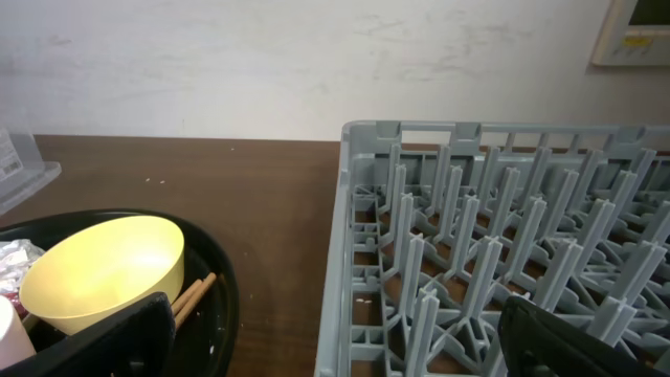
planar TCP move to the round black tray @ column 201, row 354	10 centimeters to the left / 16 centimeters down.
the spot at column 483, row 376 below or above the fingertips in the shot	Below.
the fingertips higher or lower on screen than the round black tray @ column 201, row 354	Higher.
